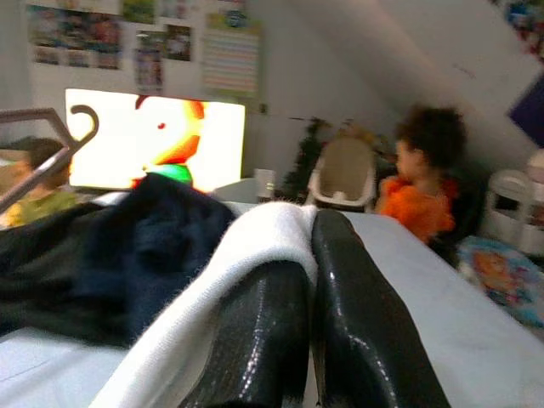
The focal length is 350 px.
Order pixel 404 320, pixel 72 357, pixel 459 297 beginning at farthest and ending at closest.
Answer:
pixel 459 297 > pixel 72 357 > pixel 404 320

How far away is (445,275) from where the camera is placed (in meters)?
0.58

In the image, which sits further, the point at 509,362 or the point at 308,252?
the point at 509,362

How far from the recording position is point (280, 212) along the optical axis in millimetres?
88

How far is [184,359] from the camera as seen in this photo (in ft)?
0.23

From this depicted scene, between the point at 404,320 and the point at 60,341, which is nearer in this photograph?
the point at 404,320

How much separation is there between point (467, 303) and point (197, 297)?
0.53 m

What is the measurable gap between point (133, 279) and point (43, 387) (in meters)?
0.11

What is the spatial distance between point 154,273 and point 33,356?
0.12m

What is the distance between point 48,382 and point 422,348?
1.080 feet

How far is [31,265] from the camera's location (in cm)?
38.4

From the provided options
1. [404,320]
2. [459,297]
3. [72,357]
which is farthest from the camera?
[459,297]

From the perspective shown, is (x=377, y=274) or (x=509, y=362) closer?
(x=377, y=274)

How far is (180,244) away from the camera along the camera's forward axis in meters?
0.37

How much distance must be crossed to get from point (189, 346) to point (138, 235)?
0.34m

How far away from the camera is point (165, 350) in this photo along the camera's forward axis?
6.8cm

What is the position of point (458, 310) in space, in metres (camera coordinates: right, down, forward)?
(0.256, 0.152, 0.468)

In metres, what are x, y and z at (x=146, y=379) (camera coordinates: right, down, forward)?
(-0.025, 0.036, 0.068)

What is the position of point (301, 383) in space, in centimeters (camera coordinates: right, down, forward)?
(0.5, 3.3, 6.1)

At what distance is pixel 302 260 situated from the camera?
0.07 meters

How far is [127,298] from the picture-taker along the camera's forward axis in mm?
352

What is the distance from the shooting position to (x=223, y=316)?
6.3cm

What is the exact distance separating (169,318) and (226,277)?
0.01 metres
